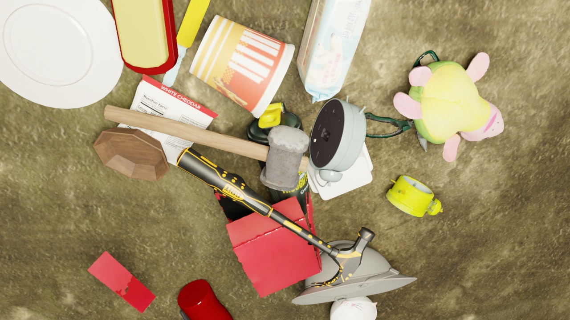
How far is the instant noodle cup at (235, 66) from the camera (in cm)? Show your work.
Edge pixels: (200, 42), (281, 83)
True span parallel to the image plane ≈ 13.7 cm
Apparent span = √((281 - 200)² + (83 - 42)²) = 91 px
Focal length ≈ 410 px
Distance = focal length × true span / apparent span = 410 × 13.7 / 91 = 61.7 cm
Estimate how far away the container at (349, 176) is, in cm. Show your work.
Edge pixels: (310, 185), (371, 161)
True span parallel to the image plane ≈ 12.7 cm
Apparent span = √((371 - 310)² + (185 - 161)²) = 66 px
Distance = focal length × true span / apparent span = 410 × 12.7 / 66 = 78.9 cm
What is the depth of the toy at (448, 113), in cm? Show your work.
Edge pixels: (395, 94), (484, 74)
True span parallel to the image plane ≈ 15.7 cm
Apparent span = √((484 - 395)² + (94 - 74)²) = 91 px
Distance = focal length × true span / apparent span = 410 × 15.7 / 91 = 70.7 cm
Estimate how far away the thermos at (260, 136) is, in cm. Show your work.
Edge pixels: (270, 104), (306, 214)
True span parallel to the image plane ≈ 20.8 cm
Apparent span = √((306 - 270)² + (214 - 104)²) = 116 px
Distance = focal length × true span / apparent span = 410 × 20.8 / 116 = 73.5 cm
